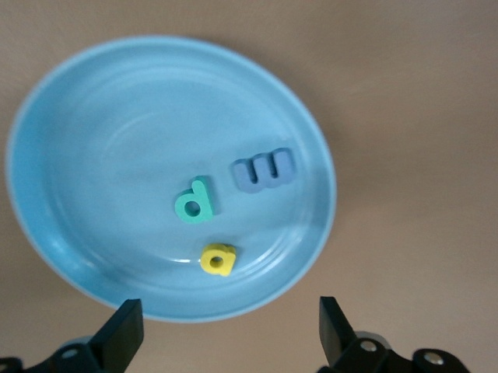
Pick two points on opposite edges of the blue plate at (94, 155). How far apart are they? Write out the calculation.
Actual size ~ 19.3 cm
Edge pixels: (11, 128), (330, 228)
Size in the image = sqrt((330 - 11)**2 + (228 - 128)**2) = 334 px
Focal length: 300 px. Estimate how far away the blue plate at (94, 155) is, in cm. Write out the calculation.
Depth = focal length * actual size / size in the image = 300 * 19.3 / 334 = 17.3 cm
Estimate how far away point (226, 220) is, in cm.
21.7
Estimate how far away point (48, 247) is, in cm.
19.8
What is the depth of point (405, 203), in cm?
22.2
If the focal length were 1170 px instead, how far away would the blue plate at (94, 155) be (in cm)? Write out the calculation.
Depth = focal length * actual size / size in the image = 1170 * 19.3 / 334 = 67.6 cm
